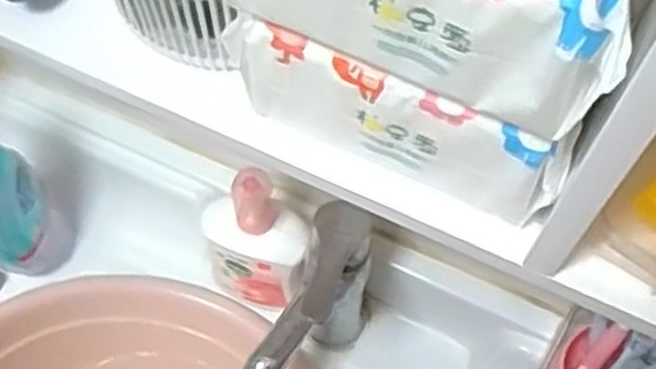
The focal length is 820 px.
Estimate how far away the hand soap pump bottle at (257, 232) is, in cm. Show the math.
Endpoints: (204, 208), (291, 296)
Physical size ≈ 10.7 cm
Apparent size = √((291 − 204)² + (296 − 208)²) = 124 px
Distance from the camera = focal length × physical size / apparent size = 820 × 10.7 / 124 = 70.8 cm
